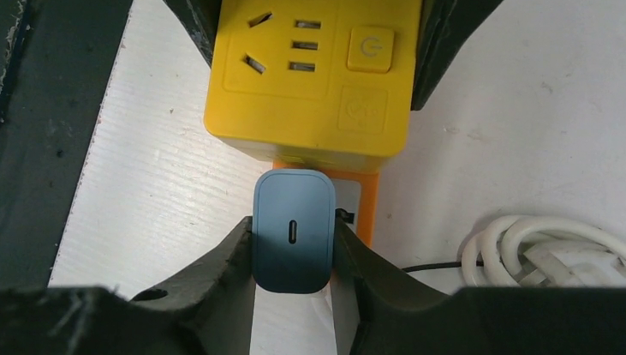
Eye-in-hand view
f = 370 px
- Is the gap between the camera and the yellow socket located at (310, 57) smaller than 20 cm?
- yes
- What's nearer the camera in this picture, the surface at (484, 217) or the surface at (363, 124)?
- the surface at (363, 124)
- What is the true 3D distance from the yellow socket located at (310, 57) to the surface at (485, 137)? In cm, please.
- approx. 12.5 cm
